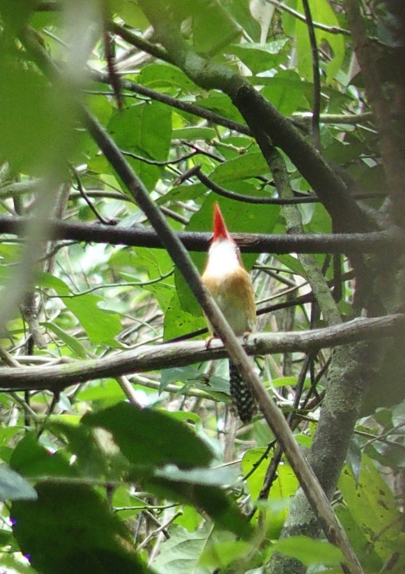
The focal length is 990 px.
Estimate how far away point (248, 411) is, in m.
0.85
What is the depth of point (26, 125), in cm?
38.9
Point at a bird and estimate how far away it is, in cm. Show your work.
Location: (232, 303)
Edges: (216, 202), (247, 421)
Span in the image = sqrt((247 - 216)**2 + (421 - 202)**2) = 221 px
Real span ~ 20.0 cm
Depth = focal length * real span / span in the image = 990 * 20.0 / 221 = 89.6 cm
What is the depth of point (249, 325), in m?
0.90
